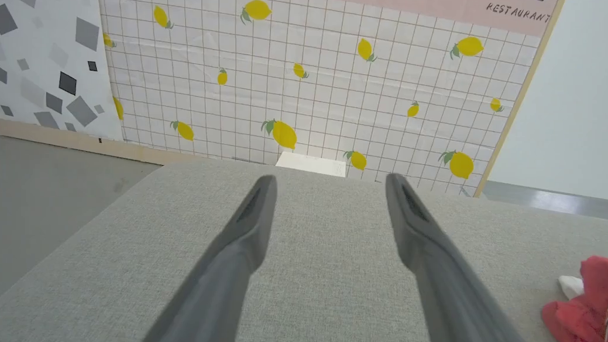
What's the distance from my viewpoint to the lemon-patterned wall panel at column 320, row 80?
Depth: 859 millimetres.
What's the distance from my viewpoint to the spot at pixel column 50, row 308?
Depth: 230 millimetres.
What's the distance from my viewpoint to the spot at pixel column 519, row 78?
Depth: 776 millimetres.
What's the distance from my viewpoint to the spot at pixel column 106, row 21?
Depth: 858 millimetres.
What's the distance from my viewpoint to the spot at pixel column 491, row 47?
Depth: 751 millimetres.
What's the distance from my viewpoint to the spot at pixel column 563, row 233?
Depth: 368 millimetres.
